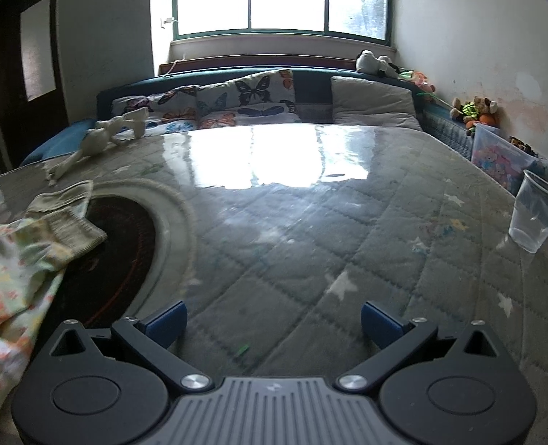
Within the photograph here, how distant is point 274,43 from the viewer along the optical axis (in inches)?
74.94

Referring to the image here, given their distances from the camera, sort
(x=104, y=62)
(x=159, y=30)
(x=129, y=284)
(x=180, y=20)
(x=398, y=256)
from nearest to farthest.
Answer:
1. (x=129, y=284)
2. (x=398, y=256)
3. (x=104, y=62)
4. (x=159, y=30)
5. (x=180, y=20)

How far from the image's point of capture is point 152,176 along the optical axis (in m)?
0.307

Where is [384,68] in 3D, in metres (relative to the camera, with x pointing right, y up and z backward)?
(0.768, 1.095, -1.549)

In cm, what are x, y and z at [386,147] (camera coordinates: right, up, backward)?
(17.9, 12.3, -39.2)

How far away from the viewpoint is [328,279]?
6.87 inches

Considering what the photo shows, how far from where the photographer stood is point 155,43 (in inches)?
56.24

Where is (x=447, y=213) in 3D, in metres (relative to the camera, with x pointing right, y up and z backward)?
(0.184, 0.012, -0.243)

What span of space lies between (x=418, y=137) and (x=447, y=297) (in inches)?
15.97

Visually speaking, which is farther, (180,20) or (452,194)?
(180,20)

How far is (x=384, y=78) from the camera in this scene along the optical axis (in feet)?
5.110

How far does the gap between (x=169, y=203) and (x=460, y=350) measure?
0.854 feet

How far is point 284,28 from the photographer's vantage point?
1965mm

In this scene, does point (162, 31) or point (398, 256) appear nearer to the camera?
point (398, 256)

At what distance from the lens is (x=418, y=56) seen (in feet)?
5.585

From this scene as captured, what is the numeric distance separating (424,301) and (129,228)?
253 mm

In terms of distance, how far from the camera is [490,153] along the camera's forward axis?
0.984 m

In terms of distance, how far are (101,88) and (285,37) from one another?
1520 mm

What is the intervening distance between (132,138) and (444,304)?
53.8 cm

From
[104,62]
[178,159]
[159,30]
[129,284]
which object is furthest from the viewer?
[159,30]

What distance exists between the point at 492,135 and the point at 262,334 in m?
1.432

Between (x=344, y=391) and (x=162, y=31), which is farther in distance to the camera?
(x=162, y=31)

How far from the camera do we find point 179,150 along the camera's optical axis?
0.374 meters
